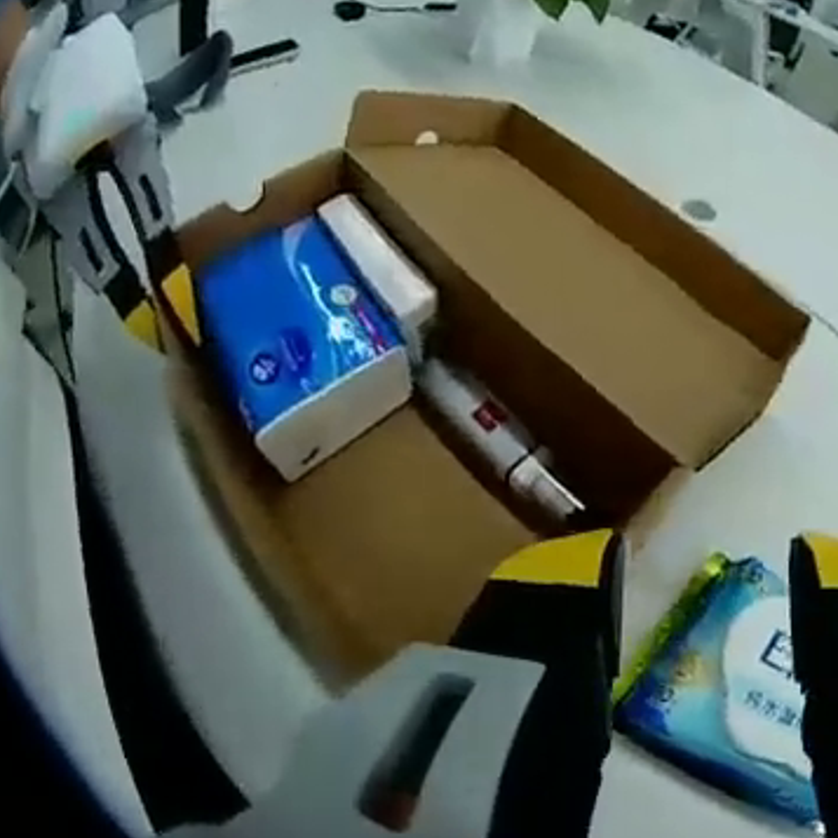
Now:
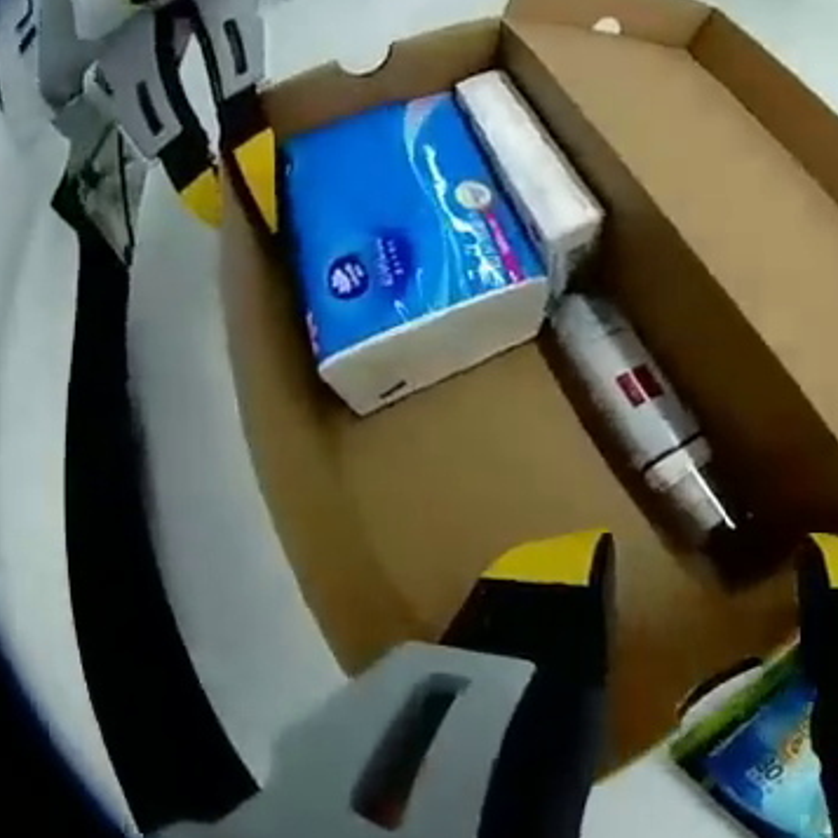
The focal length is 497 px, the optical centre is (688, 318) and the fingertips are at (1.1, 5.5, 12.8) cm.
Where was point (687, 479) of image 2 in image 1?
[540, 478]
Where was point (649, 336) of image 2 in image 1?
[488, 378]
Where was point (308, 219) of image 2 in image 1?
[227, 329]
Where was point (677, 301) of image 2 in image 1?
[501, 346]
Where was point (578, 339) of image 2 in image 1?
[440, 391]
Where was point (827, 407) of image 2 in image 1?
[620, 397]
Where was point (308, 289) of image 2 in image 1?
[237, 382]
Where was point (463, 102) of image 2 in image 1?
[324, 222]
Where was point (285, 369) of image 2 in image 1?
[227, 450]
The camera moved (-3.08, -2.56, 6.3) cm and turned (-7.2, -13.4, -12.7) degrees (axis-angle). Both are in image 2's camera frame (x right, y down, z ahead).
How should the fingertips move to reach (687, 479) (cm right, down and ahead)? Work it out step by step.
In image 1: (540, 478)
Lens distortion: small
Corrected for the turn = (540, 478) rotated by (7.2, 13.4, 12.7) degrees = (640, 385)
Shift in y = 385 - 479 = -94 px
Pixels from centre = 385 - 318 = 67 px
Depth = (focal length × move down - pixels from centre × move ahead) / shift = (497 × (-2.56) - 67 × 6.3) / (-94) = (-1272.32 - 422.1) / (-94) = -1694.42 / (-94) = 18.0 cm
Right of the camera ≈ 0.0 cm
Down from the camera ≈ 6.1 cm
From the fingertips = (right, down, depth) - fingertips = (0.0, 6.1, 18.0) - (1.1, 5.5, 12.8) = (-1.1, 0.6, 5.2) cm
Is that point where the fingertips would close? no
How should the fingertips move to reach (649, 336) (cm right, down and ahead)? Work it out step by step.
In image 1: (488, 378)
Lens distortion: small
Corrected for the turn = (488, 378) rotated by (7.2, 13.4, 12.7) degrees = (612, 284)
Shift in y = 284 - 336 = -52 px
Pixels from centre = 284 - 318 = -34 px
Depth = (focal length × move down - pixels from centre × move ahead) / shift = (497 × (-2.56) - (-34) × 6.3) / (-52) = (-1272.32 - (-214.2)) / (-52) = -1058.12 / (-52) = 20.3 cm
Right of the camera = (x - centre x) × depth / focal length = (649 - 688) × 20.3 / 497 = -1.6 cm
Down from the camera = (y - centre y) × depth / focal length = (336 - 318) × 20.3 / 497 = 0.7 cm
From the fingertips = (right, down, depth) - fingertips = (-1.6, 0.7, 20.3) - (1.1, 5.5, 12.8) = (-2.7, -4.8, 7.5) cm
Is that point where the fingertips would close? no
